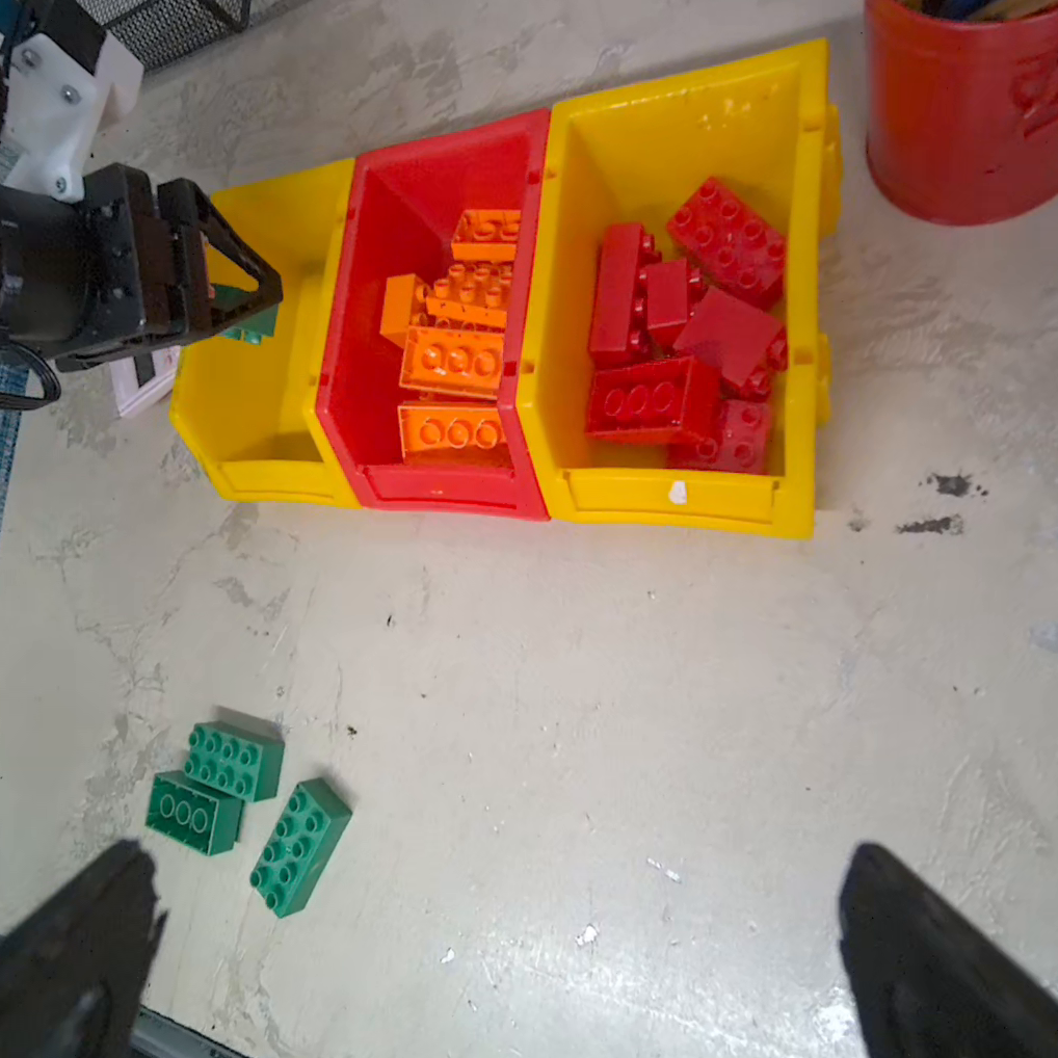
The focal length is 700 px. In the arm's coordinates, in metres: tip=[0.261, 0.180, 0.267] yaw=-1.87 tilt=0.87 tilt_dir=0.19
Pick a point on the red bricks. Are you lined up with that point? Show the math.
Red bricks: at (645, 400)
Spot straight below the gripper: (773, 765)
Offset right in the image ≈ -0.034 m
Offset up in the image ≈ 0.153 m
Image right, in the arm's axes = (cos(yaw), sin(yaw)) = (cos(-1.87), sin(-1.87)) = (-0.295, -0.956)
Image up, in the arm's axes = (-sin(yaw), cos(yaw)) = (0.956, -0.295)
Move = offset right × image right + offset up × image up = -0.034 × (-0.295, -0.956) + 0.153 × (0.956, -0.295) = (0.156, -0.013) m
Goal = tip + move = (0.261, 0.180) + (0.156, -0.013) = (0.417, 0.167) m
Length of the move = √(0.156² + (-0.013)²) = 0.157 m
Lined up (within 0.02 m)? 0.157 ≥ 0.02, so no
